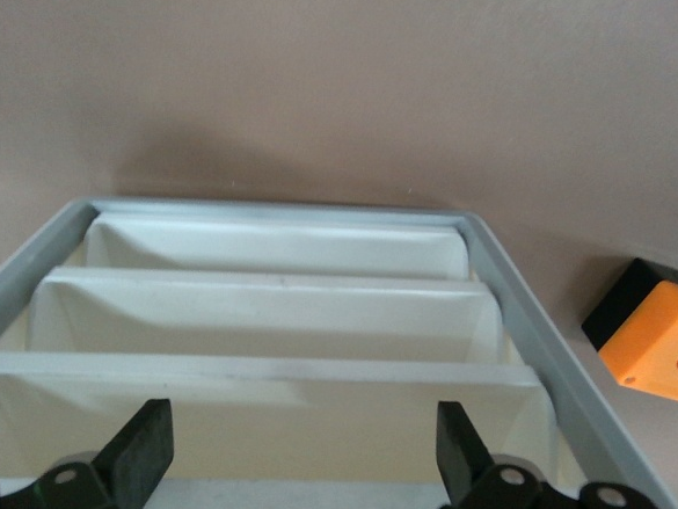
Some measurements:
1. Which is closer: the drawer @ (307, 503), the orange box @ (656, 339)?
drawer
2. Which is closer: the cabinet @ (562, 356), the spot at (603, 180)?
cabinet @ (562, 356)
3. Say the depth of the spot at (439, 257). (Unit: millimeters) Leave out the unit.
311
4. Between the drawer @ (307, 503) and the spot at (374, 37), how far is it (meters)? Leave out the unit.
0.245
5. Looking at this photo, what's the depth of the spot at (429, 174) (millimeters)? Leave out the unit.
311
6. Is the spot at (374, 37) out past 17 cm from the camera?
yes
